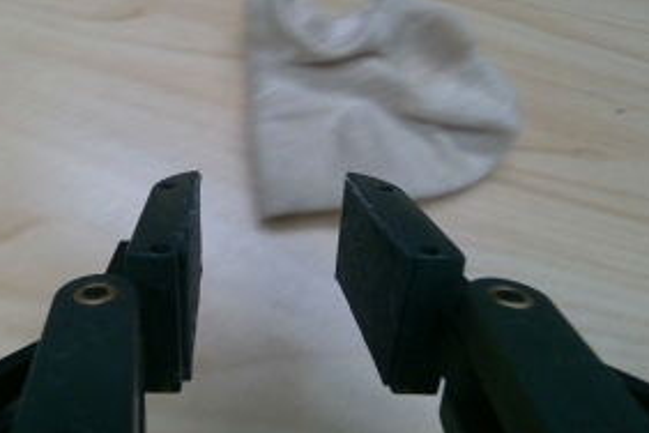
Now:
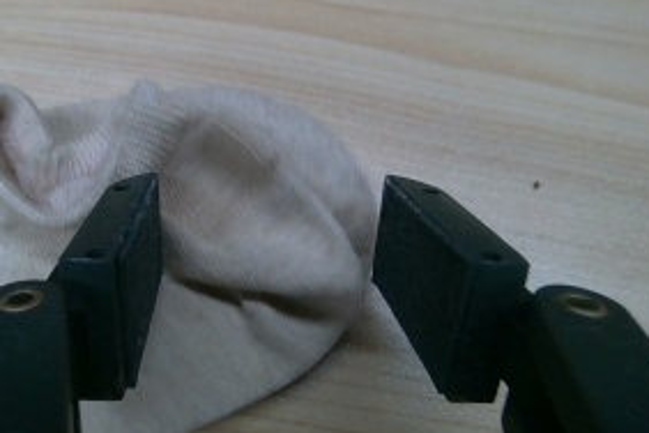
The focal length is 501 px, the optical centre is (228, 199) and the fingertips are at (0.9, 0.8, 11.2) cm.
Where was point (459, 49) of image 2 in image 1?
[564, 27]
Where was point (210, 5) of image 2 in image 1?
out of view
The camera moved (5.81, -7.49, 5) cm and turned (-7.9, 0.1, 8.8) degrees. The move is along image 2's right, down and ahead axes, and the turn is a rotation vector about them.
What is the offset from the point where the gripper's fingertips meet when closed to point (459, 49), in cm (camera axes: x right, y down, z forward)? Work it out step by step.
Match in image 1: (564, 27)
Lens distortion: small
With the camera's turn undone = (564, 27) rotated by (7.9, -0.1, -8.8) degrees = (548, -108)
Parallax in y = -108 − 49 = -157 px
Pixels from centre = -108 − 199 = -307 px
Depth = (focal length × move down − pixels from centre × move ahead) ÷ parallax = (501 × (-7.49) − (-307) × 5) ÷ (-157) = (-3752.49 − (-1535)) ÷ (-157) = -2217.49 ÷ (-157) = 14.1 cm
Right of the camera = (x − centre x) × depth ÷ focal length = (459 − 228) × 14.1 ÷ 501 = 6.5 cm
Down from the camera = (y − centre y) × depth ÷ focal length = (49 − 199) × 14.1 ÷ 501 = -4.2 cm
Offset = (right, down, depth) − fingertips = (6.5, -4.2, 14.1) − (0.9, 0.8, 11.2) = (5.6, -5.0, 2.9) cm
If I closed now, would that point be between the fingertips? no
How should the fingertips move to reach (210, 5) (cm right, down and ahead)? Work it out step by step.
Match in image 1: out of view, so can't triangulate
Estimated depth ≈ 14.8 cm
Right of the camera = (x − centre x) × depth ÷ focal length = (210 − 228) × 14.8 ÷ 501 = -0.5 cm
Down from the camera = (y − centre y) × depth ÷ focal length = (5 − 199) × 14.8 ÷ 501 = -5.7 cm
Offset = (right, down, depth) − fingertips = (-0.5, -5.7, 14.8) − (0.9, 0.8, 11.2) = (-1.4, -6.5, 3.6) cm
If I closed now, would that point be between the fingertips? no
